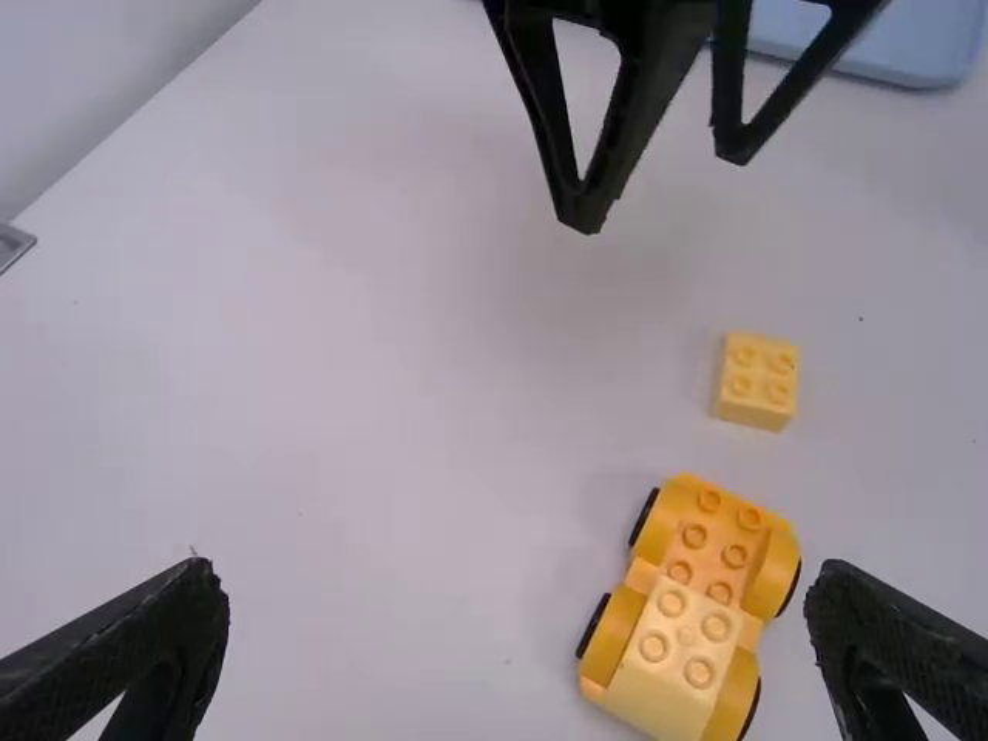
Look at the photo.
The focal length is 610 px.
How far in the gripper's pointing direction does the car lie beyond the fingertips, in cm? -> 7.9 cm
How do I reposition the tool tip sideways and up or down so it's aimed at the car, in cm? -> 6.3 cm to the right, then 9.0 cm down
